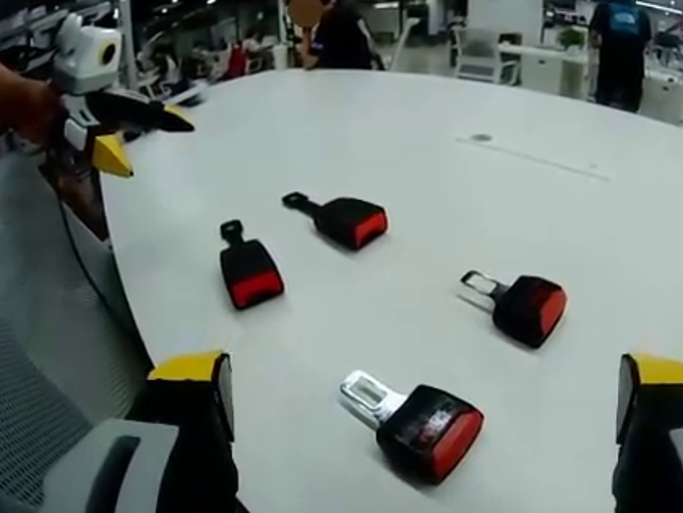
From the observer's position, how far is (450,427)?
0.539 feet

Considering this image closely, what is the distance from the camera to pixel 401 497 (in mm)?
162

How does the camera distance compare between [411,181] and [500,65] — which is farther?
[500,65]

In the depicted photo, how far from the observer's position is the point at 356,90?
41.87 inches

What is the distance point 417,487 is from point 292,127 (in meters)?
0.746

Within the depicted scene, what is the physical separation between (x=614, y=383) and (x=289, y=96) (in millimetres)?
1194

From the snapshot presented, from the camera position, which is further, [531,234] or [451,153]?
[451,153]

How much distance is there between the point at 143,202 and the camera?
0.526 metres

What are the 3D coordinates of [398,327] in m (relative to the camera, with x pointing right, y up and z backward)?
(0.043, -0.056, -0.266)

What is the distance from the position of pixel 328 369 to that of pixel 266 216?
0.243 metres

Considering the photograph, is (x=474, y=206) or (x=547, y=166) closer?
(x=474, y=206)

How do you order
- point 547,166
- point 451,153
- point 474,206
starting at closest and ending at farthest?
point 474,206, point 547,166, point 451,153

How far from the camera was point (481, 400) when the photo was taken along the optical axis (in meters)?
0.202

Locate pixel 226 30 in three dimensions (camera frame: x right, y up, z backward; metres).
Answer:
(-2.374, 4.004, -5.122)

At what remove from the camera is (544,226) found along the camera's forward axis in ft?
1.098

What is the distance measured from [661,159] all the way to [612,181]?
224 millimetres

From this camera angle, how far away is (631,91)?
158.5cm

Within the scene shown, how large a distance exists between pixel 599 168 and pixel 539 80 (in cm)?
266.4

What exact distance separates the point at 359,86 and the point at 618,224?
100.8 cm

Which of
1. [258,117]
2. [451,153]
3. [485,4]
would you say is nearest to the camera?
[451,153]

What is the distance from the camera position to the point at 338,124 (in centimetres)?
73.2

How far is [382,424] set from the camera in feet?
0.595

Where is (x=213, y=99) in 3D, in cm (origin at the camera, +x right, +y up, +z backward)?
(-59.5, 65.4, -133.0)
